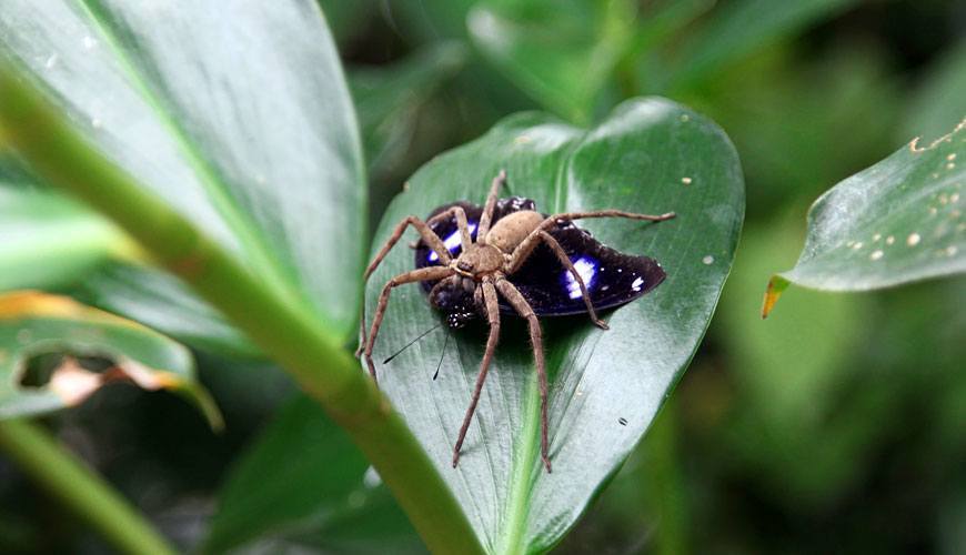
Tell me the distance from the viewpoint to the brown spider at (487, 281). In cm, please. That's 43.2 cm.
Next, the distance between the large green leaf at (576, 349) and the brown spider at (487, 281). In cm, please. My estimate is 7.3 cm.
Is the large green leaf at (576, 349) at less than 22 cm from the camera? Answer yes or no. no
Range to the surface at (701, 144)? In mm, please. Roughly 380 mm from the viewpoint.
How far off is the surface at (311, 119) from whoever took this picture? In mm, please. 350 mm, roughly.
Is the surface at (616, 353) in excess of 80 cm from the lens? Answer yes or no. no
